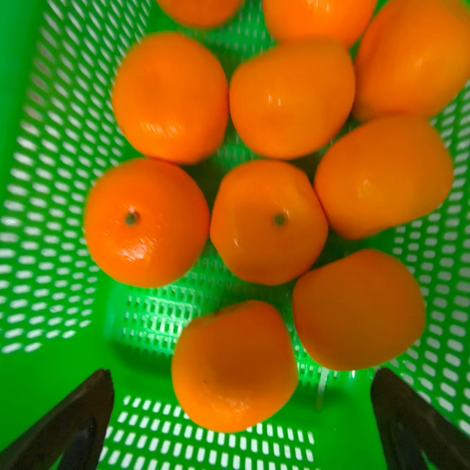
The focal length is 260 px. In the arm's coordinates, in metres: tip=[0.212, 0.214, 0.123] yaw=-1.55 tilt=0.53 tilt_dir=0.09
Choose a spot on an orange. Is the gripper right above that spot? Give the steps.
Orange: pixel (235, 377)
Going straight down, the gripper lands at: (247, 337)
Gap right in the image ≈ -0.006 m
Gap up in the image ≈ -0.017 m
Image right, in the arm's axes = (cos(yaw), sin(yaw)) = (cos(-1.55), sin(-1.55)) = (0.021, -1.000)
Image up, in the arm's axes = (-sin(yaw), cos(yaw)) = (1.000, 0.021)
Move = gap right × image right + gap up × image up = -0.006 × (0.021, -1.000) + (-0.017) × (1.000, 0.021) = (-0.017, 0.006) m
Target = tip + move = (0.212, 0.214) + (-0.017, 0.006) = (0.195, 0.220) m
Distance to move = √((-0.017)² + 0.006²) = 0.018 m
Lined up (within 0.02 m)? 0.018 < 0.02, so yes
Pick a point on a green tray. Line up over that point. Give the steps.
Green tray: pixel (23, 319)
Going straight down, the gripper lands at: (247, 337)
Gap right in the image ≈ -0.121 m
Gap up in the image ≈ 0.009 m
Image right, in the arm's axes = (cos(yaw), sin(yaw)) = (cos(-1.55), sin(-1.55)) = (0.021, -1.000)
Image up, in the arm's axes = (-sin(yaw), cos(yaw)) = (1.000, 0.021)
Move = gap right × image right + gap up × image up = -0.121 × (0.021, -1.000) + 0.009 × (1.000, 0.021) = (0.006, 0.121) m
Target = tip + move = (0.212, 0.214) + (0.006, 0.121) = (0.218, 0.335) m
Distance to move = √(0.006² + 0.121²) = 0.121 m
Already lined up (within 0.02 m)? 0.121 ≥ 0.02, so no
